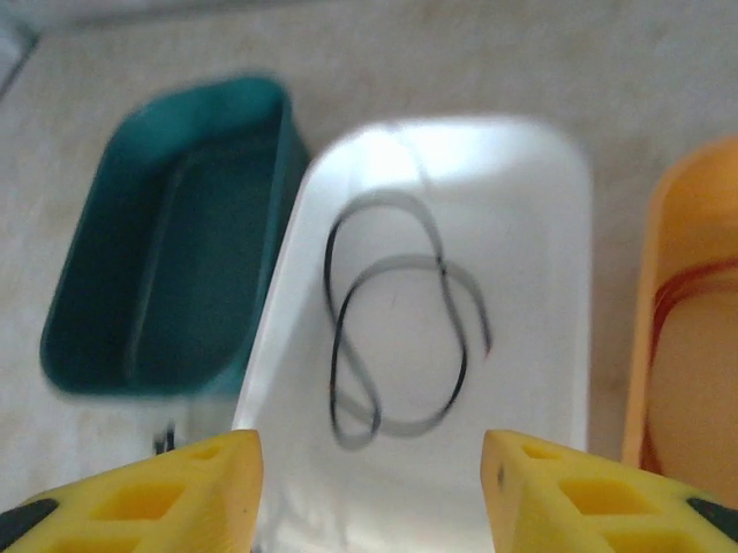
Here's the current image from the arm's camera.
left or right: gripper position relative to the white tray at (x=509, y=196) in the image? -> left
i need to know: does the teal tray at (x=155, y=313) go farther from the camera or closer to the camera when it's moved to the orange tray at (x=680, y=437)? -> closer
The teal tray at (x=155, y=313) doesn't move. Which direction in the frame, up or down, does the orange tray at (x=680, y=437) have to travel to reach it? -> up
Keeping the white tray at (x=509, y=196) where it is, which way must the orange tray at (x=680, y=437) be moved to reach it, right or left? -> left
Seen in this image, does the teal tray at (x=155, y=313) lie right or left of the gripper? -> left
